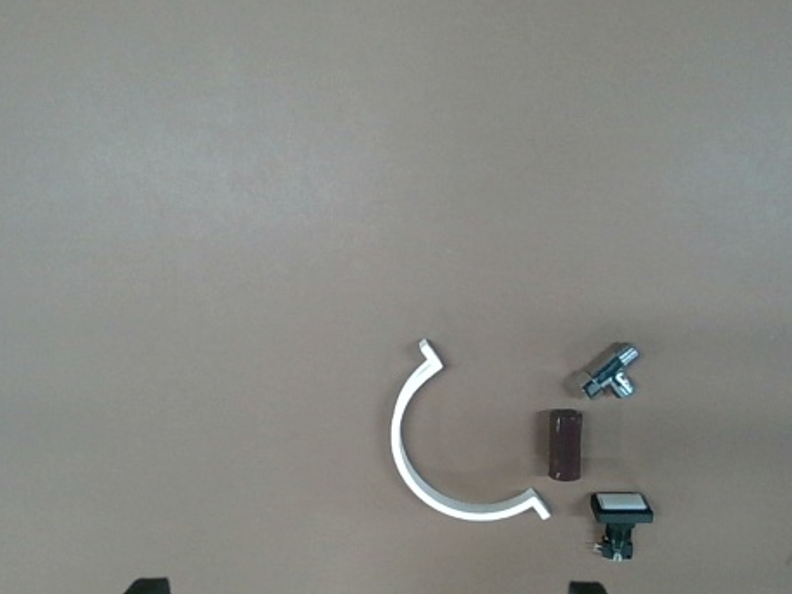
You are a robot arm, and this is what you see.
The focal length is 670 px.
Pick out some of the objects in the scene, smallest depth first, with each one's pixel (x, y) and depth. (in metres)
1. metal pipe tee fitting: [607, 374], 0.600 m
2. dark brown cylinder: [565, 425], 0.605 m
3. white curved plastic part: [527, 501], 0.623 m

